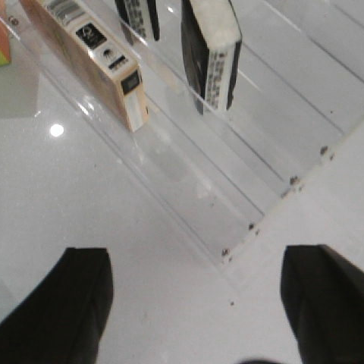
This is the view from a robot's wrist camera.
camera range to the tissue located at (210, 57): 0.214m
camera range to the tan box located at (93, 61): 0.279m
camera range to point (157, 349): 0.299m
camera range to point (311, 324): 0.088m
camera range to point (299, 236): 0.324m
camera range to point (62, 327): 0.080m
